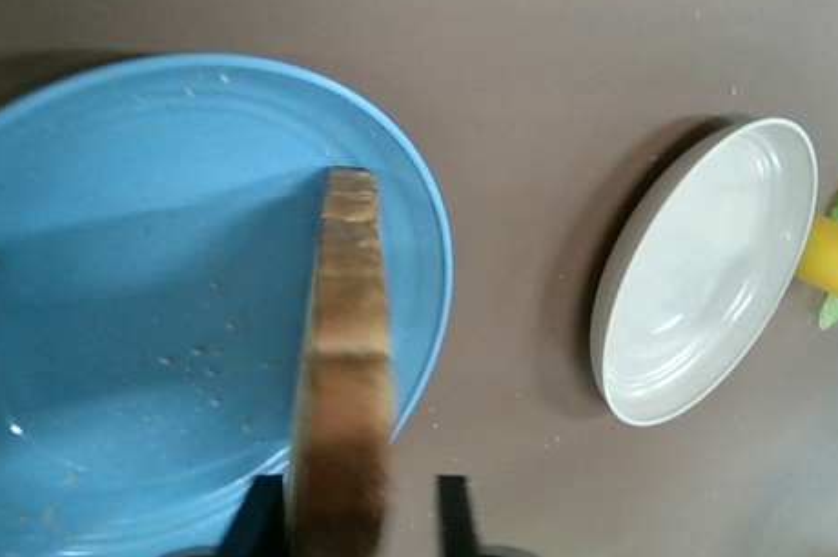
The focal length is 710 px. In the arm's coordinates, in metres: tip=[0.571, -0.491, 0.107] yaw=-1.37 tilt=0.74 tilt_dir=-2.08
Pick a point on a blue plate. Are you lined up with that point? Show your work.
Blue plate: pixel (61, 323)
Spot straight below the gripper: (191, 300)
Offset right in the image: about -0.041 m
Offset up in the image: about 0.009 m (as if seen from straight overhead; perspective puts the point's pixel below the landing spot)
Image right, in the arm's axes = (cos(yaw), sin(yaw)) = (cos(-1.37), sin(-1.37)) = (0.199, -0.980)
Image up, in the arm's axes = (-sin(yaw), cos(yaw)) = (0.980, 0.199)
Move = offset right * image right + offset up * image up = -0.041 * (0.199, -0.980) + 0.009 * (0.980, 0.199) = (0.001, 0.042) m
Target = tip + move = (0.571, -0.491) + (0.001, 0.042) = (0.572, -0.449) m
Distance to move = sqrt(0.001^2 + 0.042^2) = 0.042 m
Lined up (within 0.02 m)? 0.042 >= 0.02, so no
